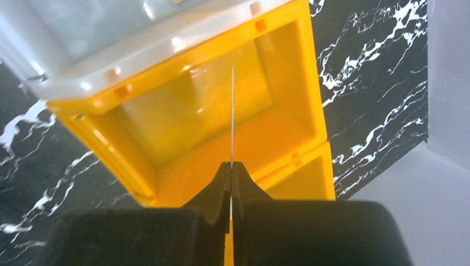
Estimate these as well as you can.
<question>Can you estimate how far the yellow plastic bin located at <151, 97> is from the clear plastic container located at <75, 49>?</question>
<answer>Roughly 2.6in.</answer>
